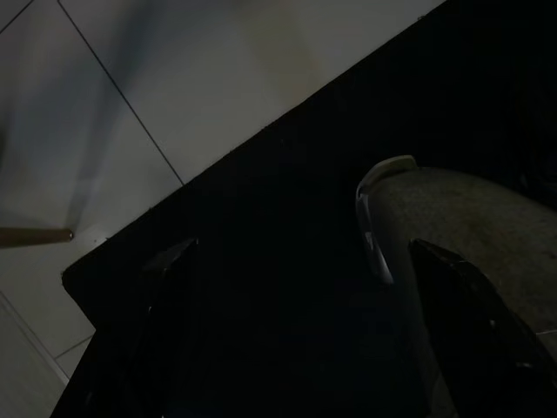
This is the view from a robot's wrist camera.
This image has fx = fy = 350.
camera to point (349,75) distance pls
Roughly is fine. Answer in a sentence.
Answer:
The distance from the camera to point (349,75) is 18 in.
Please report the distance between the lens and point (243,135). Roughly is fine. Answer in a sentence.
Answer:
The distance from the camera to point (243,135) is 20 in.
If I'm looking through this camera, how far away is point (271,110)? Roughly is fine. Answer in a sentence.
Answer:
As far as I can tell, point (271,110) is 19 in from the camera.
Tell me the distance from the camera to point (268,136). Roughly is fine. Answer in a sentence.
Answer:
From the lens, point (268,136) is about 20 in away.
Does the camera see point (56,366) from a shorter distance than point (359,77)?
Answer:
no
